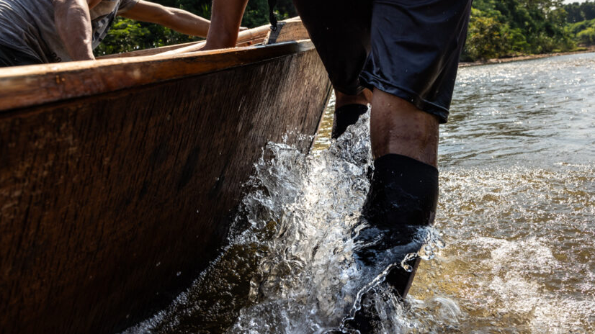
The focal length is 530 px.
Which of these is closer to the viewer: the black sock at (400, 208) or the gray t-shirt at (37, 8)?
(1) the gray t-shirt (2) the black sock
Answer: (2)
Would the black sock at (400, 208) make it through a 0.2m-wide passage?
(1) Yes (2) No
Answer: (1)
